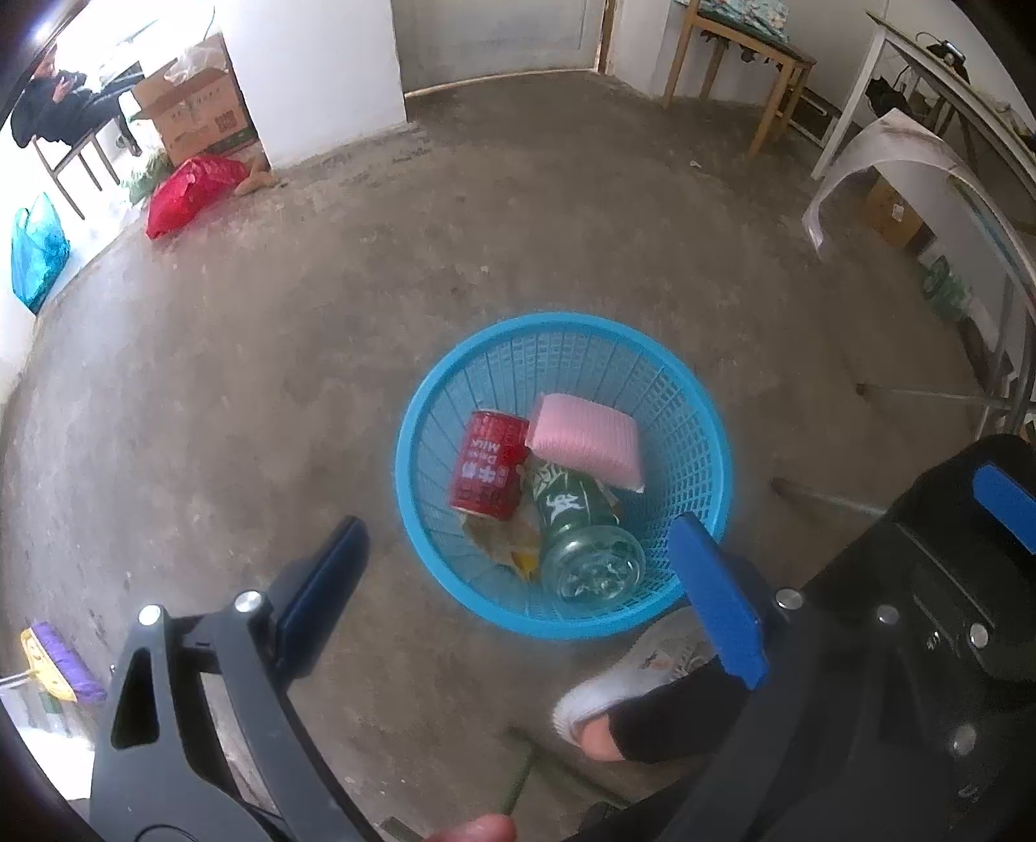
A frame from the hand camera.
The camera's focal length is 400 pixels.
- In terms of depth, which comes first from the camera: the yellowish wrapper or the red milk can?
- the red milk can
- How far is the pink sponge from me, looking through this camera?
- 32.1 cm
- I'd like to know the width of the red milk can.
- 5.6 cm
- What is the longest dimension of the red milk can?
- 8.9 cm
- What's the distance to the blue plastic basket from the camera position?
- 30.8 cm
